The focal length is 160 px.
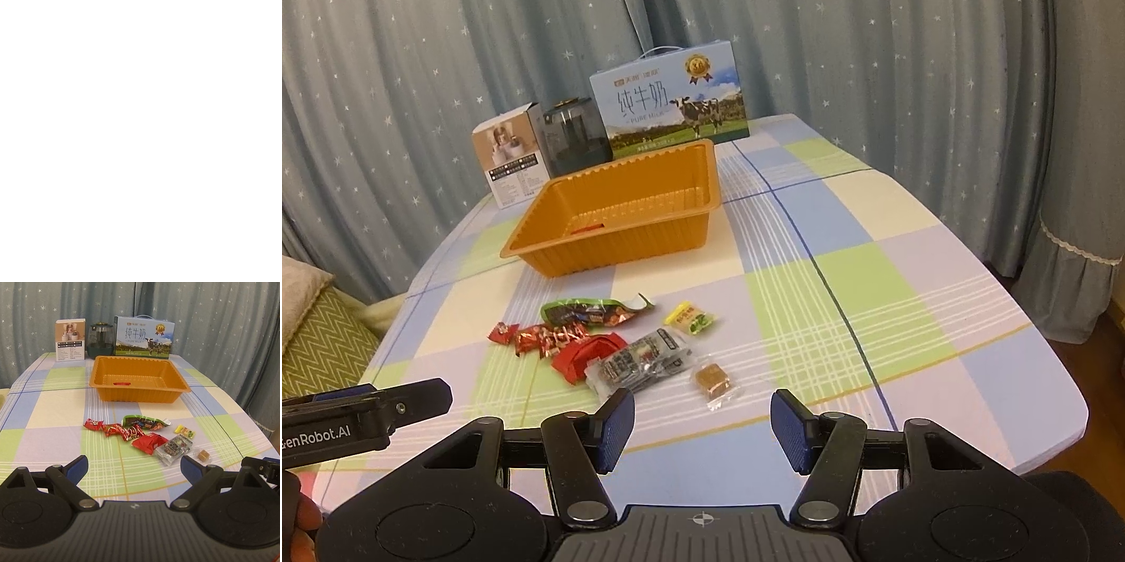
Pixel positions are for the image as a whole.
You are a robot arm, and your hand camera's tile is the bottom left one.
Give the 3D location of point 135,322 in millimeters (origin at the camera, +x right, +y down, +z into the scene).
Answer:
(-18, -442, 612)

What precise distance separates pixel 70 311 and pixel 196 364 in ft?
2.92

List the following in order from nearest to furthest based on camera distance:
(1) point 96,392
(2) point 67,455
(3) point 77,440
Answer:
(2) point 67,455 < (3) point 77,440 < (1) point 96,392

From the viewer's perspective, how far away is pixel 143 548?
38 mm

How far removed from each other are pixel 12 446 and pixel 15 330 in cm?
81.0

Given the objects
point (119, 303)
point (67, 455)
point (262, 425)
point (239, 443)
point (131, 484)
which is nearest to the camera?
point (131, 484)

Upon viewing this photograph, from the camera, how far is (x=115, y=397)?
42.8 centimetres

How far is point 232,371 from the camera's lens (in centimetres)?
114.5

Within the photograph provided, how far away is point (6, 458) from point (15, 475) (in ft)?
0.89

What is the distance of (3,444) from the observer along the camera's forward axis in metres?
0.26

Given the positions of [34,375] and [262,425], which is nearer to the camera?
[34,375]

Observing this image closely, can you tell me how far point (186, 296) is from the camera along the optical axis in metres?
0.72

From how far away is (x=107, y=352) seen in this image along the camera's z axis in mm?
669

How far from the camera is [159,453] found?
305mm

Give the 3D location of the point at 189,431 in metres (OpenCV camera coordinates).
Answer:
(0.120, 0.024, 0.373)

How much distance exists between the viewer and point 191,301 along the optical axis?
0.74 metres

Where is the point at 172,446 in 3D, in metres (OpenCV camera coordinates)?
(0.066, 0.048, 0.316)

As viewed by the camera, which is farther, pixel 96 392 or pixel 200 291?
pixel 200 291

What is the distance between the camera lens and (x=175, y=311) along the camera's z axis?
30.71 inches

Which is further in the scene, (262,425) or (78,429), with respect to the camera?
(262,425)

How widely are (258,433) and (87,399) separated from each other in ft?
1.78

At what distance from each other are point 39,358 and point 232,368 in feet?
4.49

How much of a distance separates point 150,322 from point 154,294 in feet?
0.81
